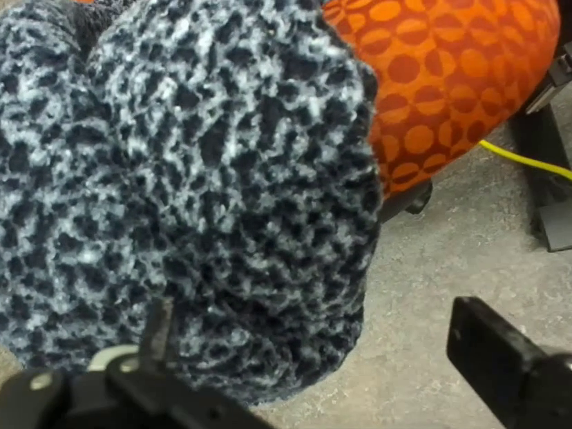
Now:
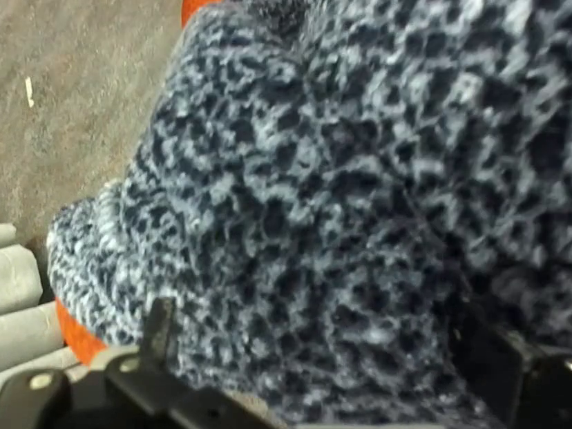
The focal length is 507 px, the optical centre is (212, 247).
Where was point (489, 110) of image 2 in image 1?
[178, 108]
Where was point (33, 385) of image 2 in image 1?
on the gripper
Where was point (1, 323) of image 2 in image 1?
out of view
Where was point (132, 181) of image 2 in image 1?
out of view
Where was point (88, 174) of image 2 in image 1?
out of view
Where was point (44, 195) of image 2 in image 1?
out of view
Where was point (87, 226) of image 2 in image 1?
out of view
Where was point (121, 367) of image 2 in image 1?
on the gripper
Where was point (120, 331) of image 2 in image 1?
out of view
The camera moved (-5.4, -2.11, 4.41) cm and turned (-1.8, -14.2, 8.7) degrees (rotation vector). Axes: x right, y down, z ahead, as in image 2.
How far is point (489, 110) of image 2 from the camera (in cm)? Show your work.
In image 1: (178, 108)
Lens distortion: small
Corrected for the turn = (178, 108) rotated by (1.8, 14.2, -8.7) degrees = (282, 87)
Disparity in x = 282 - 489 = -207 px
Pixels from centre = 282 - 212 = 70 px
Depth = (focal length * move right - pixels from centre * move ahead) / disparity = (507 * (-5.4) - 70 * 4.41) / (-207) = (-2737.8 - 308.7) / (-207) = -3046.5 / (-207) = 14.7 cm
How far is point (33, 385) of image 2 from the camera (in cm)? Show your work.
In image 1: it moves with the camera, so can't triangulate
Estimated depth ~ 10.6 cm
